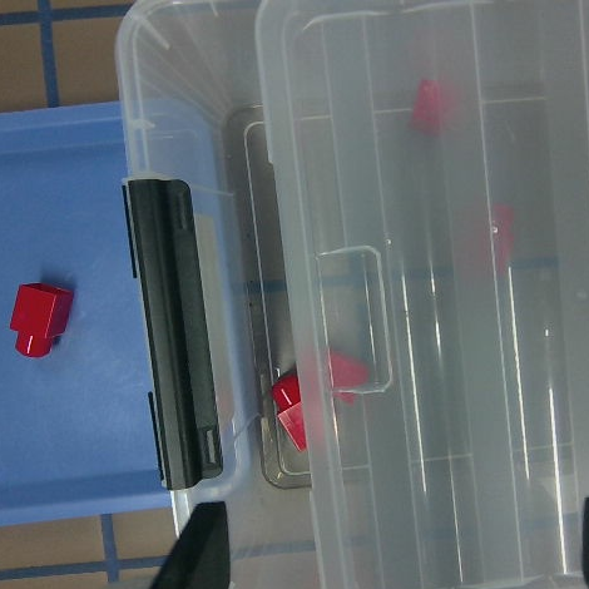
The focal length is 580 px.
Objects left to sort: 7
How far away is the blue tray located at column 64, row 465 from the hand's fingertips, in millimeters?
434
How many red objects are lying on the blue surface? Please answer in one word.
One
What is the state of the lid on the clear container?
Partly open
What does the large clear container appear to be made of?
It appears to be made of transparent plastic.
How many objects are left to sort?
7 objects
